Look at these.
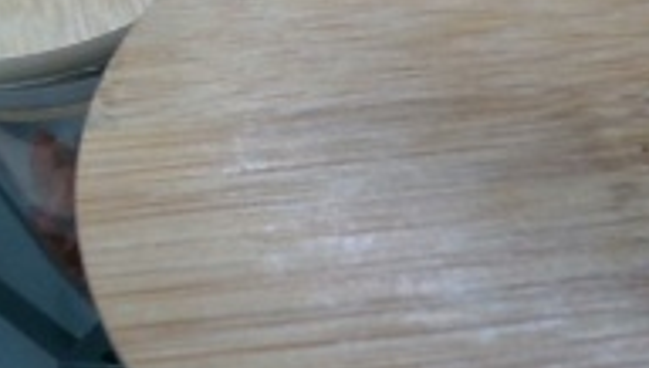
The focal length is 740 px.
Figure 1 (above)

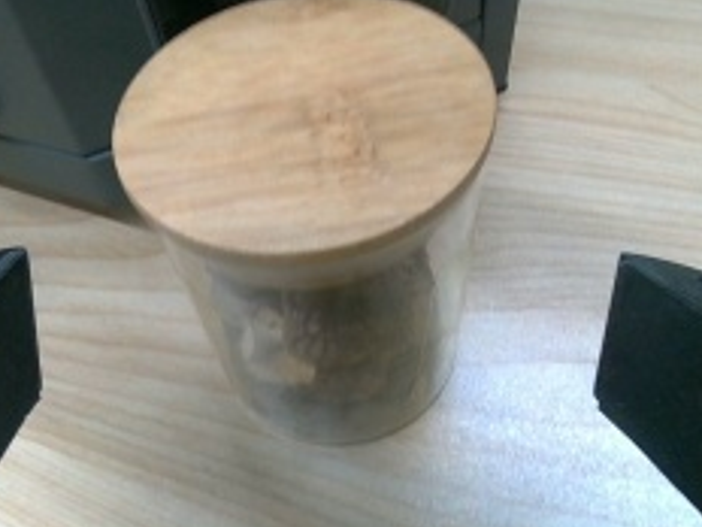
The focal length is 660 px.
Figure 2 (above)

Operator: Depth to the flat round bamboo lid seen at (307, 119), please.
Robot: It's 11.2 cm away.
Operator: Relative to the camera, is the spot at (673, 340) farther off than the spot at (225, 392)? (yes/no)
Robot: no
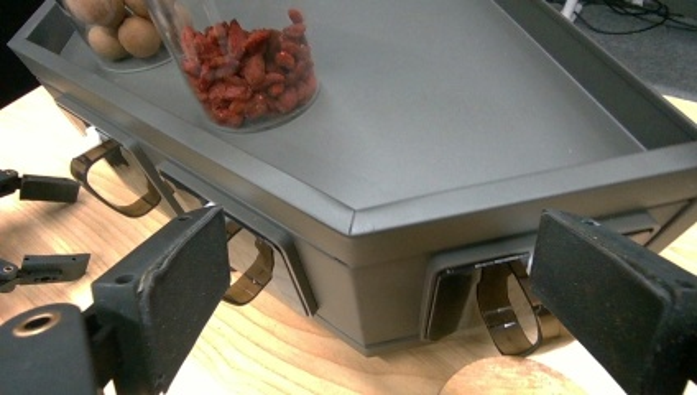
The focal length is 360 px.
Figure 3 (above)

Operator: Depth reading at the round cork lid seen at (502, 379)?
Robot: I'd estimate 13.4 cm.
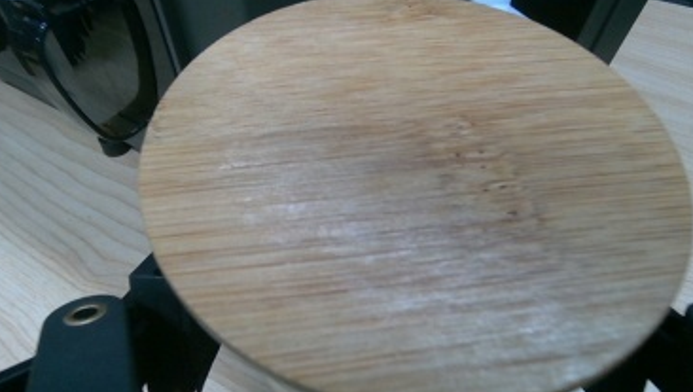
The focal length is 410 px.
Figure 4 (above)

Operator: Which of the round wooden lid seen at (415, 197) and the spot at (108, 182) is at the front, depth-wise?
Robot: It looks like the round wooden lid seen at (415, 197) is nearer.
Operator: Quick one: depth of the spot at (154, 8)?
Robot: Depth: 12.2 cm.
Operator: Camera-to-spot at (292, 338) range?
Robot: Around 5.3 cm.
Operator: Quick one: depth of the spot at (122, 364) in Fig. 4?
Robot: Depth: 6.0 cm.
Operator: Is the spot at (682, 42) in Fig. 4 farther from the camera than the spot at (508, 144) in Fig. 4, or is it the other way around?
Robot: The spot at (682, 42) in Fig. 4, by depth.
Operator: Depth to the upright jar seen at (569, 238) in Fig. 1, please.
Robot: It's roughly 6.2 cm from the lens.
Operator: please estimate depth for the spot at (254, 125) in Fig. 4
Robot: 7.3 cm, roughly.
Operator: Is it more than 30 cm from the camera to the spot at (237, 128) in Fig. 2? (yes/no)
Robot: no
